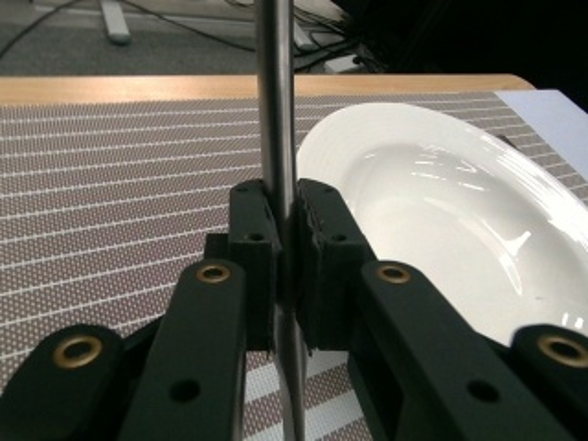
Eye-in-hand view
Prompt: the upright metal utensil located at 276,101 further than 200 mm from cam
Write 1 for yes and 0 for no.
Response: 0

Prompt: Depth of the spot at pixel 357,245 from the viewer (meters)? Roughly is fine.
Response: 0.08 m

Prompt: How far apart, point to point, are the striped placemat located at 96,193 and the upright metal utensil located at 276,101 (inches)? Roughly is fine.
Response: 5 in

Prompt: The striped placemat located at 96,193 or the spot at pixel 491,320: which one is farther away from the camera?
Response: The spot at pixel 491,320

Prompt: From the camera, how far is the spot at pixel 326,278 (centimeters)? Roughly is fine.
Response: 8 cm

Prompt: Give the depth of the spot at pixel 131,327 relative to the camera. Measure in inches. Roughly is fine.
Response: 6 in

